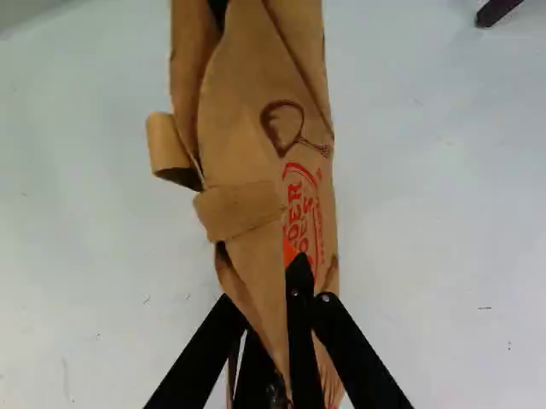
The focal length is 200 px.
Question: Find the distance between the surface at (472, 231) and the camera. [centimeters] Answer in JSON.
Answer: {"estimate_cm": 41.1}

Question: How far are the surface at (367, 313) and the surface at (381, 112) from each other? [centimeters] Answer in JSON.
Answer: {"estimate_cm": 39.4}

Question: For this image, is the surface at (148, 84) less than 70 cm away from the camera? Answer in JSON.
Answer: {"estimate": true}

